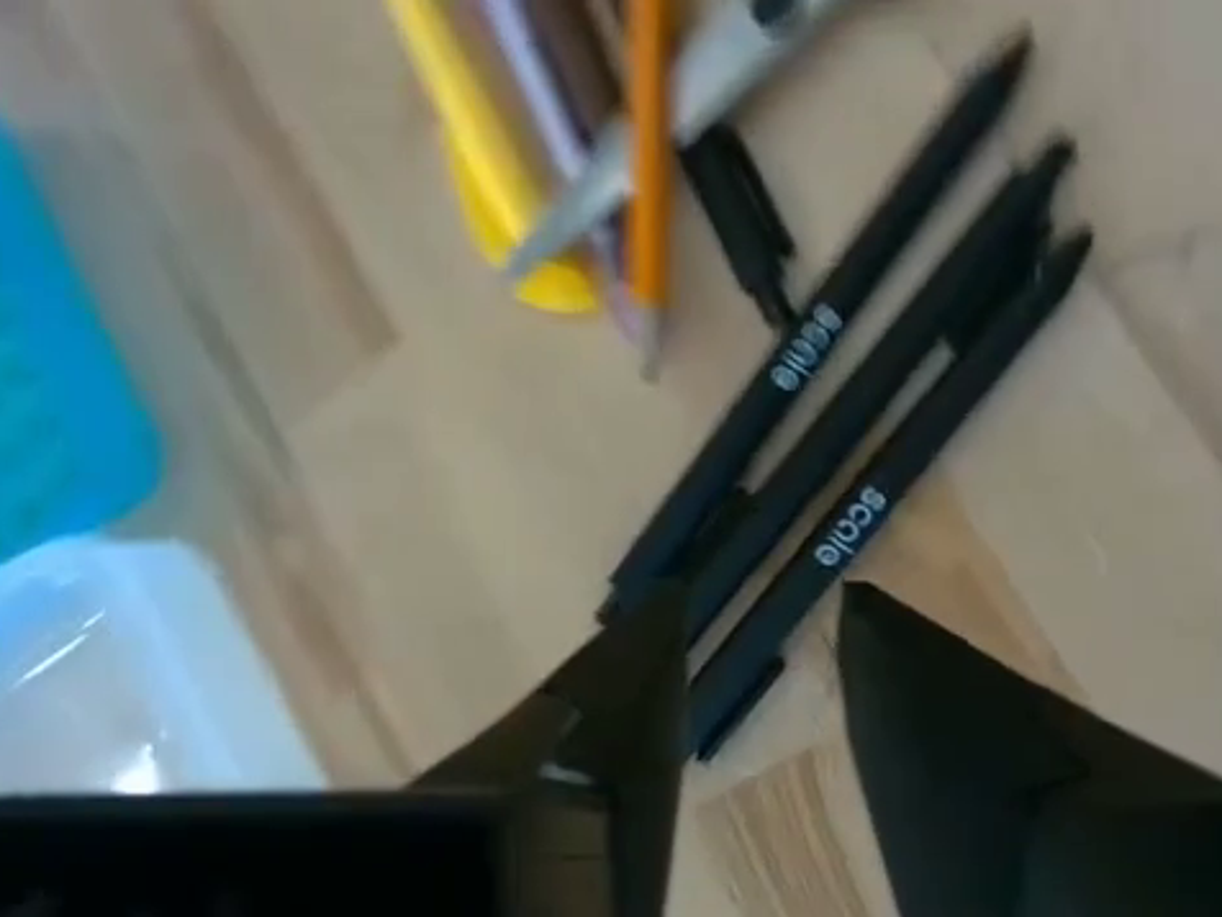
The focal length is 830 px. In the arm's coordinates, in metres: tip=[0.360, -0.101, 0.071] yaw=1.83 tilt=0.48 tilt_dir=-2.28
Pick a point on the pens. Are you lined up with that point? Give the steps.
Pens: at (894, 463)
Spot straight below the gripper: (819, 580)
Offset right in the image: about 0.014 m
Offset up in the image: about 0.022 m
Image right, in the arm's axes = (cos(yaw), sin(yaw)) = (cos(1.83), sin(1.83)) = (-0.256, 0.967)
Image up, in the arm's axes = (-sin(yaw), cos(yaw)) = (-0.967, -0.256)
Move = offset right * image right + offset up * image up = 0.014 * (-0.256, 0.967) + 0.022 * (-0.967, -0.256) = (-0.025, 0.008) m
Target = tip + move = (0.360, -0.101) + (-0.025, 0.008) = (0.335, -0.093) m
Distance to move = sqrt((-0.025)^2 + 0.008^2) = 0.026 m
Lined up (within 0.02 m)? 0.026 >= 0.02, so no
